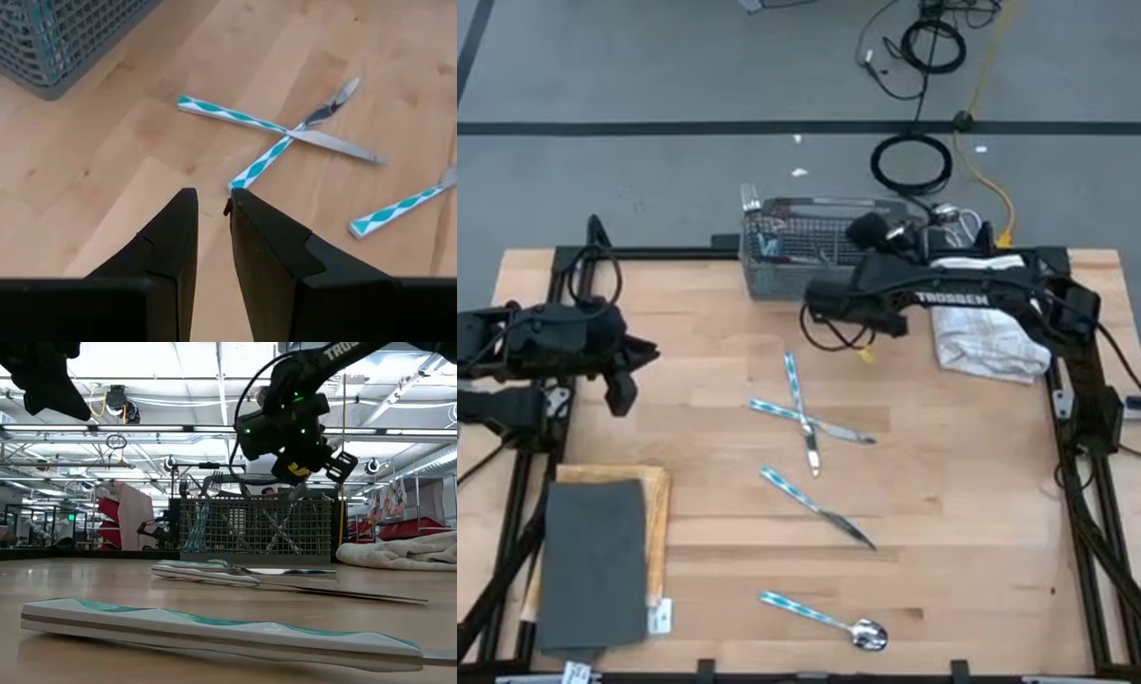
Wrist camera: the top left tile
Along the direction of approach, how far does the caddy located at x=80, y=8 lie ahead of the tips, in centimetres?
26.8 centimetres ahead.
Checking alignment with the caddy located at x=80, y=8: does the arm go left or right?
It's left for the caddy located at x=80, y=8.
